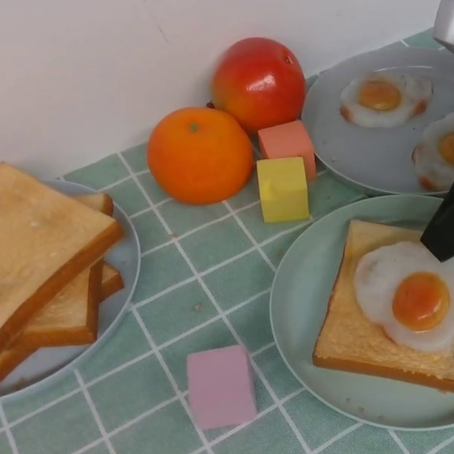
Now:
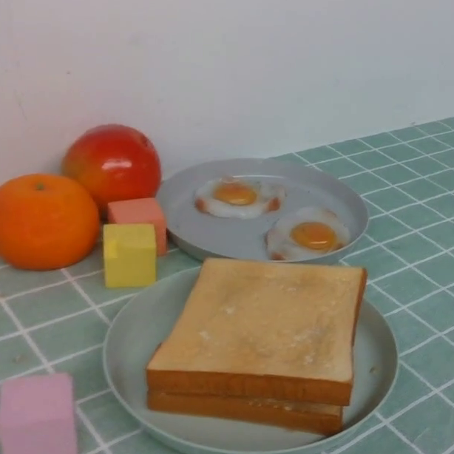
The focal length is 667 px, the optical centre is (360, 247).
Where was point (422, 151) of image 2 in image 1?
out of view
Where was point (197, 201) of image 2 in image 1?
[342, 108]
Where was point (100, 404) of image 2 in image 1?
[271, 357]
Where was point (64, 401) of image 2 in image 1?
[242, 378]
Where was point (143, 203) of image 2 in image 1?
[291, 131]
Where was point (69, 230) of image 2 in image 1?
[226, 170]
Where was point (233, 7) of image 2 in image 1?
out of view
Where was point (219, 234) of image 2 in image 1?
[367, 151]
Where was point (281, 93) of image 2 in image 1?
out of view
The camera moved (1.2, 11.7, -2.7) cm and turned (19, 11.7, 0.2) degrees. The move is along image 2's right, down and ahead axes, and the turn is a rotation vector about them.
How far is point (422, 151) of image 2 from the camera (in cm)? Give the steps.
In image 1: out of view, so can't triangulate
Estimated depth ≈ 83.8 cm
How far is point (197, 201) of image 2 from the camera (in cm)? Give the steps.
In image 1: (342, 108)
Lens distortion: small
Corrected for the turn = (342, 108) rotated by (-19, -11.7, -0.2) degrees = (203, 332)
Parallax in y = 332 - 201 = 131 px
Pixels from centre = 332 - 247 = 85 px
Depth = (focal length · move down - pixels from centre · move ahead) / parallax = (667 · 11.7 - 85 · (-2.7)) / 131 = (7803.9 - (-229.5)) / 131 = 8033.4 / 131 = 61.3 cm
